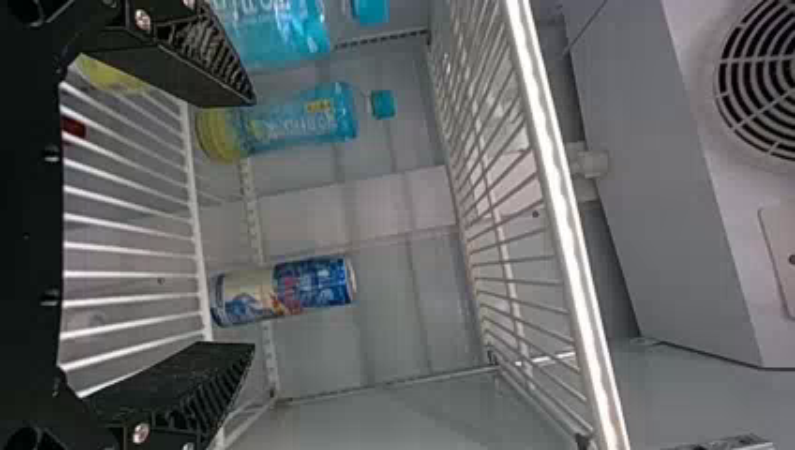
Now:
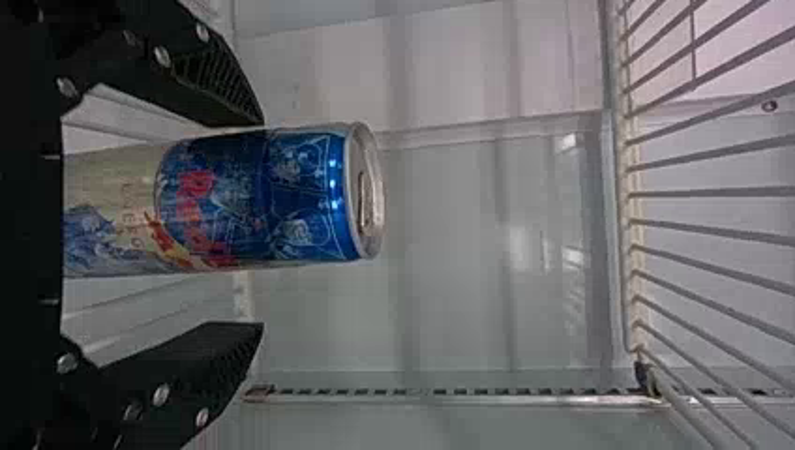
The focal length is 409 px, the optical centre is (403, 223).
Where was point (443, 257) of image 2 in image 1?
[383, 308]
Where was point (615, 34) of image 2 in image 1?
[455, 188]
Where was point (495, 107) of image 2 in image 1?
[402, 227]
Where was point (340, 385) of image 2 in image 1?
[331, 389]
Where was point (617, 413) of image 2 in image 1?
[479, 377]
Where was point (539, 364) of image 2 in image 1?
[442, 362]
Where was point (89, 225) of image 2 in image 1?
[245, 301]
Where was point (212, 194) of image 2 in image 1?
[296, 283]
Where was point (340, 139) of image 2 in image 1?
[341, 259]
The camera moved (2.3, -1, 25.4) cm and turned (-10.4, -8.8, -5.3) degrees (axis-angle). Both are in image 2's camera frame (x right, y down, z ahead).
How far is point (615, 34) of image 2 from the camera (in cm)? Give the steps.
In image 1: (455, 188)
Lens distortion: small
Corrected for the turn = (455, 188) rotated by (10.4, 8.8, 5.3) degrees = (530, 117)
Parallax in x = 530 - 615 = -85 px
Pixels from centre = 530 - 403 = 127 px
Depth = (focal length * move right - pixels from centre * move ahead) / parallax = (409 * 2.3 - 127 * 25.4) / (-85) = (940.7 - 3225.8) / (-85) = -2285.1 / (-85) = 26.9 cm
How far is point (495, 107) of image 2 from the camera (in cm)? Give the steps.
In image 1: (402, 227)
Lens distortion: small
Corrected for the turn = (402, 227) rotated by (10.4, 8.8, 5.3) degrees = (469, 154)
Parallax in y = 154 - 107 = 47 px
Pixels from centre = 154 - 223 = -69 px
Depth = (focal length * move down - pixels from centre * move ahead) / parallax = (409 * (-1) - (-69) * 25.4) / 47 = (-409 - (-1752.6)) / 47 = 1343.6 / 47 = 28.6 cm
